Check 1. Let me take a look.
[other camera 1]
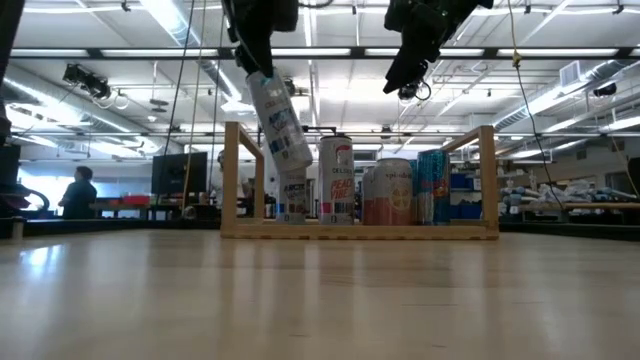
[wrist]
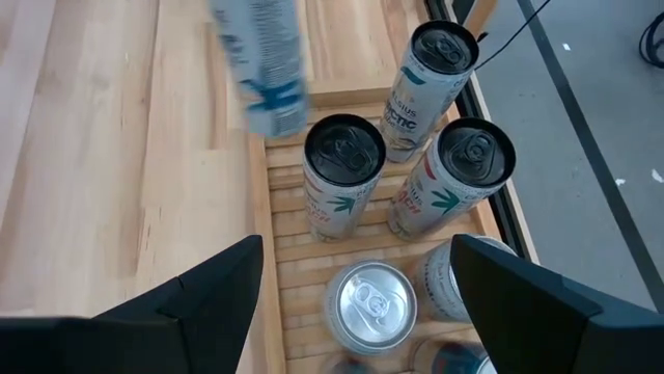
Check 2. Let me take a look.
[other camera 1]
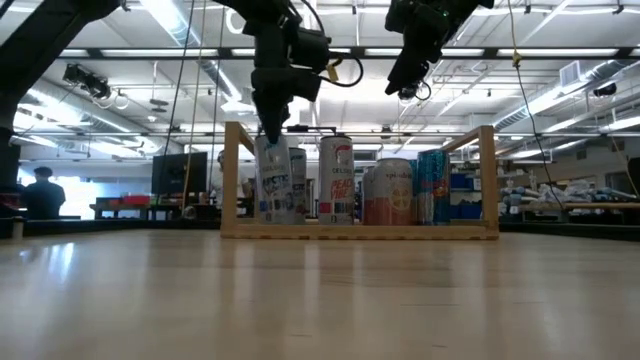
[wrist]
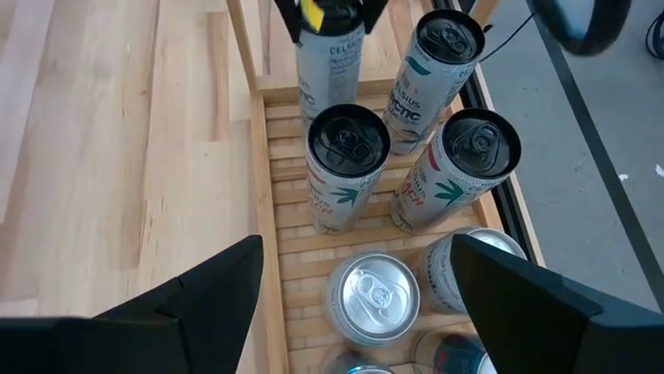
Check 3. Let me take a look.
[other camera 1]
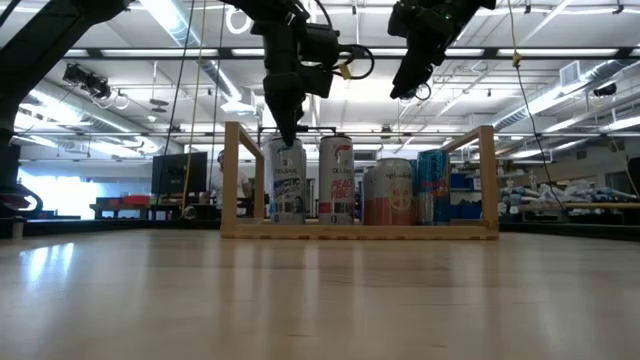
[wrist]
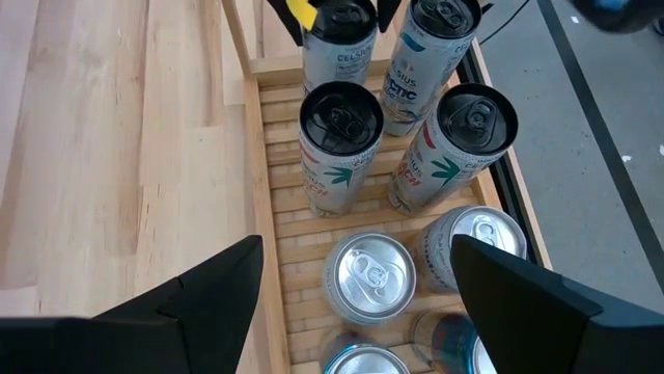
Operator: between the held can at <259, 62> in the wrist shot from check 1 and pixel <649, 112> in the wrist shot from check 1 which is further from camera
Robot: Probably pixel <649, 112> in the wrist shot from check 1.
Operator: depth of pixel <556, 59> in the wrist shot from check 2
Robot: Close to 58.9 inches.
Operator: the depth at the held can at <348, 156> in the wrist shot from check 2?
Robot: That's 8.8 inches.
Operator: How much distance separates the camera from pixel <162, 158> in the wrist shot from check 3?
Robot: I'd estimate 14.7 inches.
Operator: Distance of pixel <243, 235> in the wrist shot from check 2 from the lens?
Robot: Estimated at 14.1 inches.
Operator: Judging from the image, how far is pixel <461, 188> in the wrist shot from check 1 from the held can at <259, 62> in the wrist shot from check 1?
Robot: The distance is about 6.3 inches.
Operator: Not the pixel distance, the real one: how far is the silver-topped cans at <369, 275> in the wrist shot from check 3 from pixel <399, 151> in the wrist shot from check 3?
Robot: It comes to 8.0 inches.
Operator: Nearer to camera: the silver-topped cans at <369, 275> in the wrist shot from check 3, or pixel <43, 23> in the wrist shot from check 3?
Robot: Should be the silver-topped cans at <369, 275> in the wrist shot from check 3.
